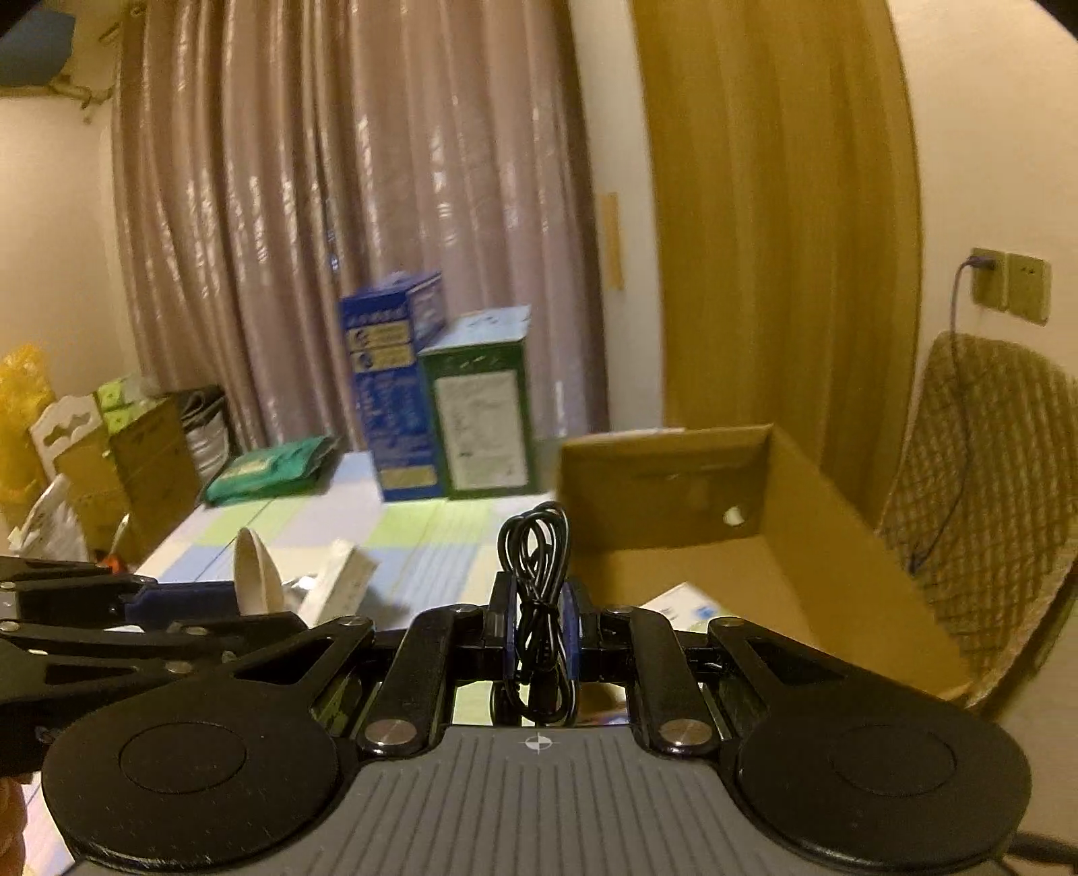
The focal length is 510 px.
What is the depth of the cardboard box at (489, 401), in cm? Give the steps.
Real size ≈ 11.7 cm
Edges: (431, 404), (528, 400)
Size in pixels = √((528 − 431)² + (404 − 400)²) = 97 px
Distance = focal length × real size / size in pixels = 510 × 11.7 / 97 = 61.5 cm
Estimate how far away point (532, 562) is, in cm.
14.3
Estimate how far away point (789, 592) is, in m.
0.421
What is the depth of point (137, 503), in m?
1.025
